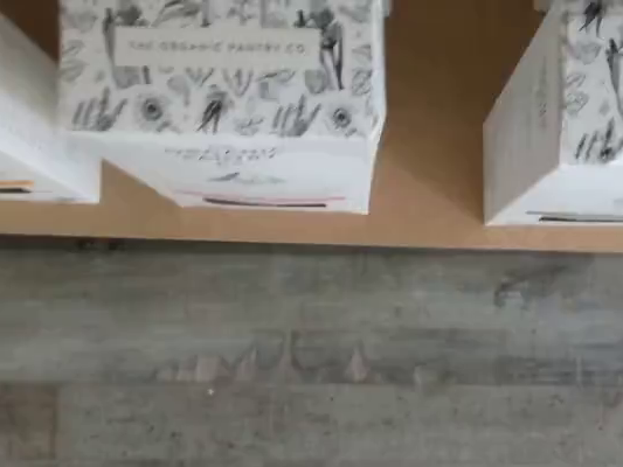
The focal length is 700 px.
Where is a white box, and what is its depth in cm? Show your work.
Location: (230, 104)
Edges: (61, 106), (385, 106)
Span in pixels = 385 - 61 = 324 px
True span ~ 12.2 cm
Distance = focal length * true span / span in pixels = 700 * 12.2 / 324 = 26.4 cm
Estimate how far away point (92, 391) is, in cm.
50.9
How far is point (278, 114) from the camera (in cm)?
26.5
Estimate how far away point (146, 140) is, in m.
0.27
